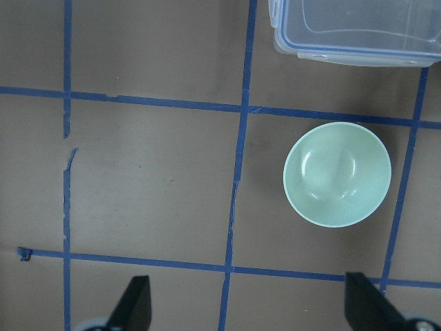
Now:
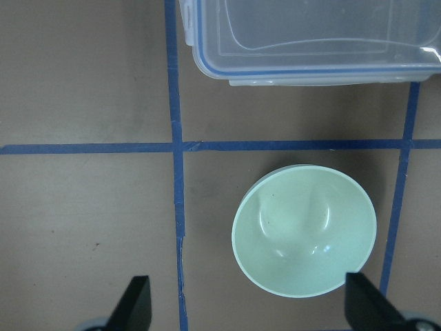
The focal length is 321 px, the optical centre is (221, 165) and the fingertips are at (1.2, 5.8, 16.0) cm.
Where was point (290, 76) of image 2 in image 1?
[339, 53]
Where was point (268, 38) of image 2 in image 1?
[327, 26]
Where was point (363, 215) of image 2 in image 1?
[381, 167]
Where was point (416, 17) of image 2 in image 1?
[426, 21]
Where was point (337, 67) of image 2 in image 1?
[372, 49]
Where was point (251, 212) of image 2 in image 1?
[295, 162]
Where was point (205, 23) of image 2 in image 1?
[288, 12]
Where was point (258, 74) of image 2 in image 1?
[318, 49]
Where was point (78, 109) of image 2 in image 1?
[176, 74]
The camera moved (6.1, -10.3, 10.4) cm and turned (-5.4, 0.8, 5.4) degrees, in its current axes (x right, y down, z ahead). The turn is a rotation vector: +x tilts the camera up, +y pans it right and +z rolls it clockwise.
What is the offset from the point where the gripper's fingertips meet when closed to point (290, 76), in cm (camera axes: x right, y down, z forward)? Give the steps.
Match in image 1: (339, 53)
Lens distortion: small
With the camera's turn undone = (339, 53) rotated by (5.4, -0.8, -5.4) degrees = (326, 8)
Parallax in y = 8 - 76 = -68 px
Pixels from centre = 8 - 165 = -157 px
Depth = (focal length * move down - pixels from centre * move ahead) / parallax = (321 * (-10.3) - (-157) * 10.4) / (-68) = (-3306.3 - (-1632.8)) / (-68) = -1673.5 / (-68) = 24.6 cm
Right of the camera = (x - centre x) * depth / focal length = (290 - 221) * 24.6 / 321 = 5.3 cm
Down from the camera = (y - centre y) * depth / focal length = (76 - 165) * 24.6 / 321 = -6.8 cm
From the fingertips = (right, down, depth) - fingertips = (5.3, -6.8, 24.6) - (1.2, 5.8, 16.0) = (4.1, -12.6, 8.6) cm
Between the fingers? no
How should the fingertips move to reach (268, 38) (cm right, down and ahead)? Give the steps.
Match in image 1: (327, 26)
Lens distortion: small
With the camera's turn undone = (327, 26) rotated by (5.4, -0.8, -5.4) degrees = (311, -21)
Parallax in y = -21 - 38 = -59 px
Pixels from centre = -21 - 165 = -186 px
Depth = (focal length * move down - pixels from centre * move ahead) / parallax = (321 * (-10.3) - (-186) * 10.4) / (-59) = (-3306.3 - (-1934.4)) / (-59) = -1371.9 / (-59) = 23.3 cm
Right of the camera = (x - centre x) * depth / focal length = (268 - 221) * 23.3 / 321 = 3.4 cm
Down from the camera = (y - centre y) * depth / focal length = (38 - 165) * 23.3 / 321 = -9.2 cm
From the fingertips = (right, down, depth) - fingertips = (3.4, -9.2, 23.3) - (1.2, 5.8, 16.0) = (2.2, -15.0, 7.3) cm
Between the fingers? no
